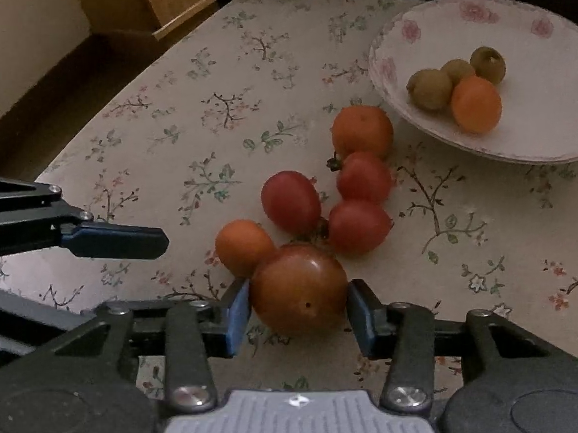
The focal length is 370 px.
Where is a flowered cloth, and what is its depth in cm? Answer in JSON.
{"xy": [575, 252], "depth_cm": 14.9}
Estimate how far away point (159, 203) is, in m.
0.24
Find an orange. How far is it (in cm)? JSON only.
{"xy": [243, 243], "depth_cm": 17.6}
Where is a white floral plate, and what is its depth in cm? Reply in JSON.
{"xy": [561, 89], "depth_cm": 19.8}
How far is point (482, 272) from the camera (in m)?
0.16
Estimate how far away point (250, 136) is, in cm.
25.5
